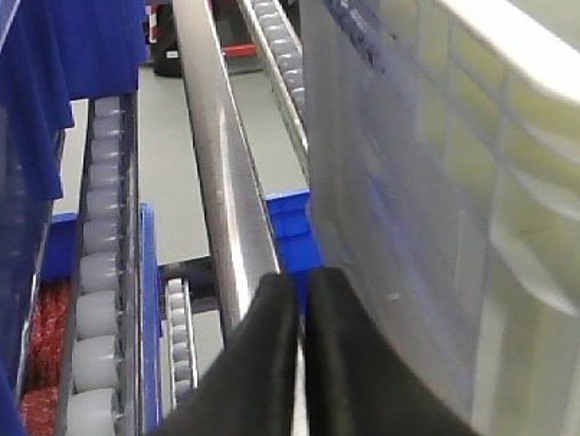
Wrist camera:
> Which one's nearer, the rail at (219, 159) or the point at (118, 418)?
The point at (118, 418) is nearer.
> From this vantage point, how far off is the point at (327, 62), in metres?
About 0.35 metres from the camera.
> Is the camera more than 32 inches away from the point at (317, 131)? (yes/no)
No
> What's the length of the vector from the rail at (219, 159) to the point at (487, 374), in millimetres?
About 306 millimetres.
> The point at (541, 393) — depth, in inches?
8 inches or so.
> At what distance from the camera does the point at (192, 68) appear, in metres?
0.62 metres or so.
